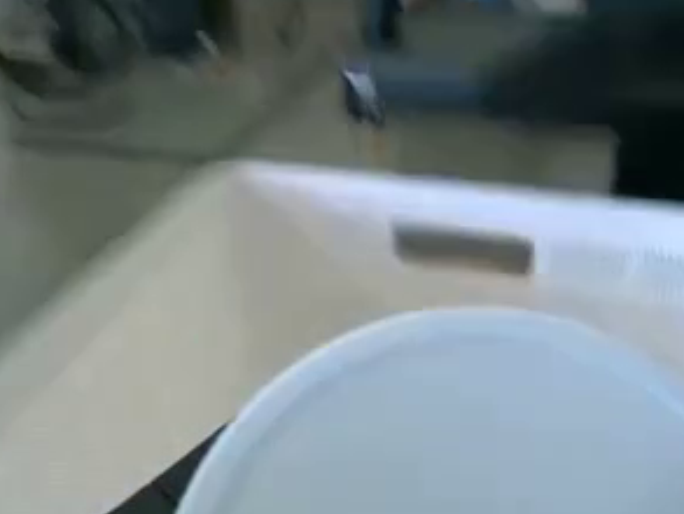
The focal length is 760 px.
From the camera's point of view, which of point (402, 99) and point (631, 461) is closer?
point (631, 461)

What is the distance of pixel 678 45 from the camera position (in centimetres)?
19.1

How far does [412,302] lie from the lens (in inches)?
17.79

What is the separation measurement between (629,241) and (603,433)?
14.80 inches

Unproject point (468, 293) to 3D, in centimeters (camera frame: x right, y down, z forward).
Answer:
(7.3, 2.1, 44.0)

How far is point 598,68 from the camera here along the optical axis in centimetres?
19.4

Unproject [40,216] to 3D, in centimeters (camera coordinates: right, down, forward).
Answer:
(-115.9, -15.4, 293.2)

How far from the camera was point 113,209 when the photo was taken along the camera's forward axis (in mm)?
2957

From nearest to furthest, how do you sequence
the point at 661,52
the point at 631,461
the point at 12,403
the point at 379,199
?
the point at 631,461
the point at 661,52
the point at 12,403
the point at 379,199

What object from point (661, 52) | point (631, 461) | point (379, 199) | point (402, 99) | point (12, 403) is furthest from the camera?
point (402, 99)

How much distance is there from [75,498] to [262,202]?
192 millimetres

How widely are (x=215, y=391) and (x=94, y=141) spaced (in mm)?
3255

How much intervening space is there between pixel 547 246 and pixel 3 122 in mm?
3752

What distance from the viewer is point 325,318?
47.4 centimetres

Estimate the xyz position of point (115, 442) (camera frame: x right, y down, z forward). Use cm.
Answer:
(-10.9, 9.0, 36.3)

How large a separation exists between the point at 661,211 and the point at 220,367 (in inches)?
10.67

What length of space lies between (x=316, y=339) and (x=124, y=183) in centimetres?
283.4

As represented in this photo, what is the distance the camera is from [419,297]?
17.68 inches

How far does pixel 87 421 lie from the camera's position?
341mm

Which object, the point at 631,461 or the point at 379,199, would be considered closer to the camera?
the point at 631,461

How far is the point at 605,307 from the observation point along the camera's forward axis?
42.3 centimetres

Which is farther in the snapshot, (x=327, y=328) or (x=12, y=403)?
(x=327, y=328)

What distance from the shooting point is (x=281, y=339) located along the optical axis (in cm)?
48.7
